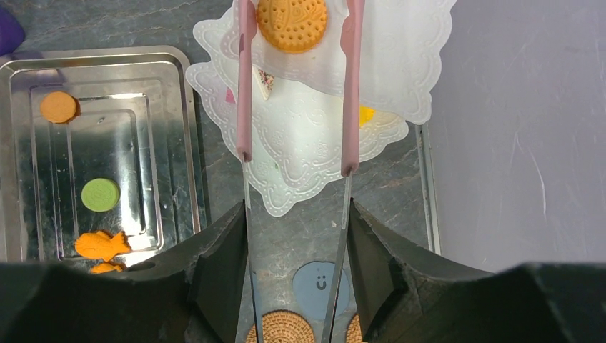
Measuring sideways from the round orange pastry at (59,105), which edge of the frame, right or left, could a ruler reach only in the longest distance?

right

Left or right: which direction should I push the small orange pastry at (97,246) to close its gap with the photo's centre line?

right

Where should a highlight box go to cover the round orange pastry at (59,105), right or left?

left

